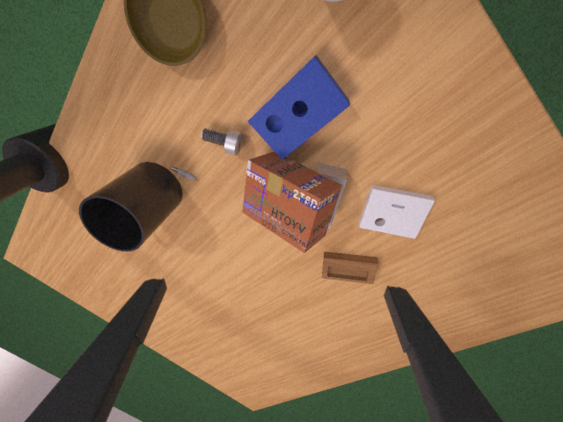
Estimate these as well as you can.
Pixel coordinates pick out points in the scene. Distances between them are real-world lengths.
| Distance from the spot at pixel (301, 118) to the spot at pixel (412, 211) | 18.6 centimetres |
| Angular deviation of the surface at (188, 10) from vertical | 90° |
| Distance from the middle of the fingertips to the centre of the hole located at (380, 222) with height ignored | 15.7 centimetres |
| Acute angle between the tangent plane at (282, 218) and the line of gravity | 62° |
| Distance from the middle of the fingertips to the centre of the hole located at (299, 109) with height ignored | 2.7 centimetres |
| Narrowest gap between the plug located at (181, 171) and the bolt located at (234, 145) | 6.5 centimetres |
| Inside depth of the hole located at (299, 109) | 2.2 centimetres |
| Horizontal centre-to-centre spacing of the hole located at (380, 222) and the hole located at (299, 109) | 18.4 centimetres |
